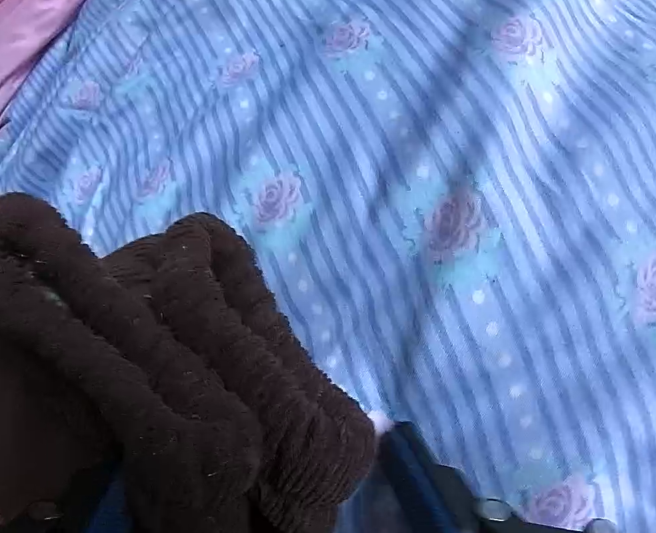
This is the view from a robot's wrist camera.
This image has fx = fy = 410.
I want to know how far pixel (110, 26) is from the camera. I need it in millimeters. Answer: roughly 200 millimeters
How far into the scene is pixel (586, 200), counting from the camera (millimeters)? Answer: roughly 96 millimeters
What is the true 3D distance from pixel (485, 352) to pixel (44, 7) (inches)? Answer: roughly 16.3 inches
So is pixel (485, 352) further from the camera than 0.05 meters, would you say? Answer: yep
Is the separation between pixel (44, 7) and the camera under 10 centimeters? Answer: nope
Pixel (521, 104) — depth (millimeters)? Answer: roughly 108 millimeters
